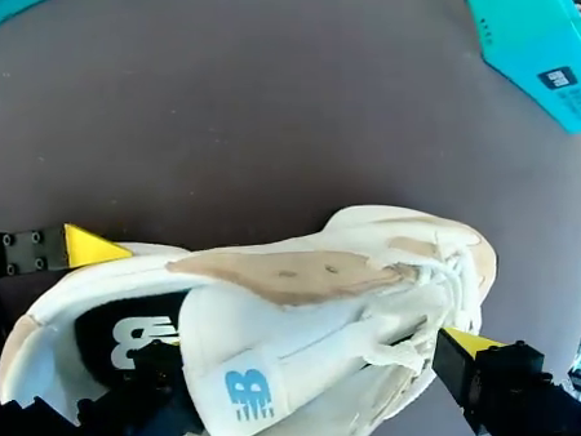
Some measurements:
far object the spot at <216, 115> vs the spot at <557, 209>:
spot at <557, 209>
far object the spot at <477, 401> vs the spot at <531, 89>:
spot at <531, 89>
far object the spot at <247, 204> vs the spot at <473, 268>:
spot at <247, 204>
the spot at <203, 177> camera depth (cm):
16.2
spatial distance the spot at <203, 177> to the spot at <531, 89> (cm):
44.2
